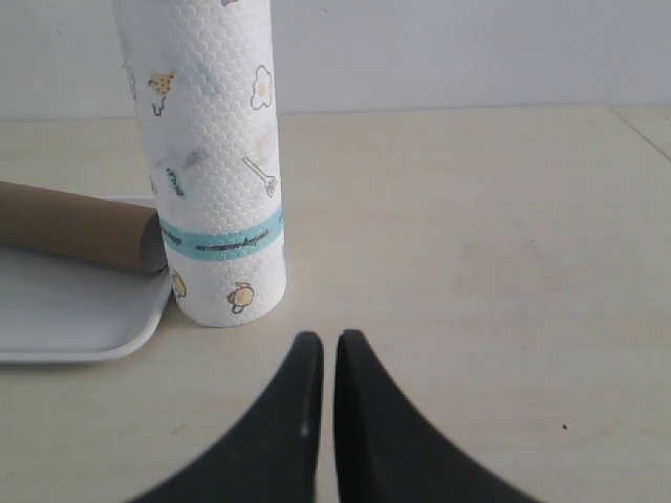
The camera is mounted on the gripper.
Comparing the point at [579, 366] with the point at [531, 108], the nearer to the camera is the point at [579, 366].
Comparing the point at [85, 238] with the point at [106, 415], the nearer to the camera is the point at [106, 415].
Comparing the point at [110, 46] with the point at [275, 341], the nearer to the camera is the point at [275, 341].
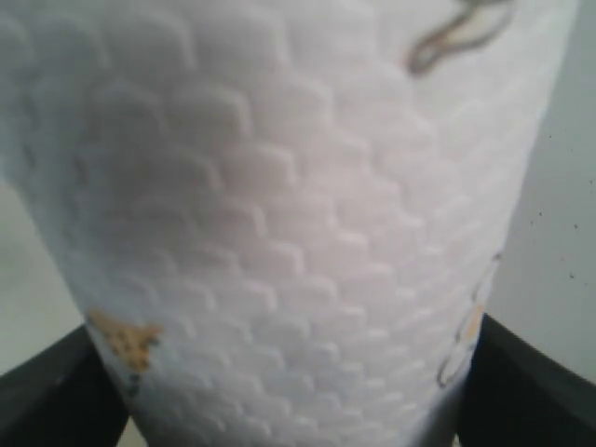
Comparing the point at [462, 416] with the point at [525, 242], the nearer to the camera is the point at [462, 416].
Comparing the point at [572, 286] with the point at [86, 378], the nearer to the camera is the point at [86, 378].
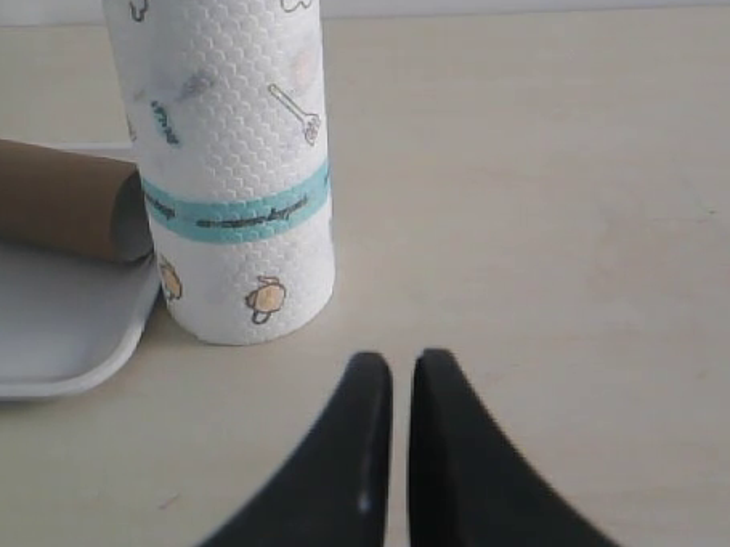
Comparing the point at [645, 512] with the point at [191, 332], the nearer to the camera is the point at [645, 512].
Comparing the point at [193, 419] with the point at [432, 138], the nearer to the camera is the point at [193, 419].
